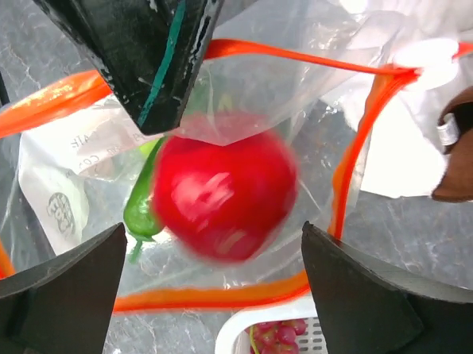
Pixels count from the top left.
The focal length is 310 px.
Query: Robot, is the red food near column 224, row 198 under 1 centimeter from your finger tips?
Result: no
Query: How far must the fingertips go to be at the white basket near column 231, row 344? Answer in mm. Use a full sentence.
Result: The straight-line distance between the gripper tips and the white basket near column 231, row 344 is 133 millimeters.
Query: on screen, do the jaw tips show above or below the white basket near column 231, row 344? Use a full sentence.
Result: The jaw tips appear above the white basket near column 231, row 344 in the picture.
